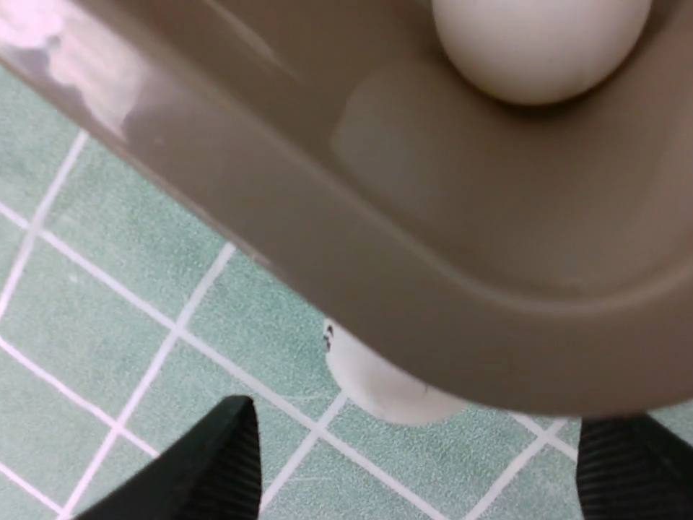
Operator: I need to know which of the point at (x=527, y=95) and the point at (x=452, y=258) is farther from the camera.
a. the point at (x=527, y=95)
b. the point at (x=452, y=258)
Robot: a
Operator: In the actual world, the point at (x=491, y=126) is how far from the point at (x=214, y=250)?
a. 5 inches
b. 3 inches
Robot: b
Operator: depth of the point at (x=214, y=250)
a. 7 inches
b. 2 inches
c. 4 inches
Robot: a
Operator: i need the depth for the point at (x=144, y=438)
a. 15 inches
b. 8 inches
Robot: b
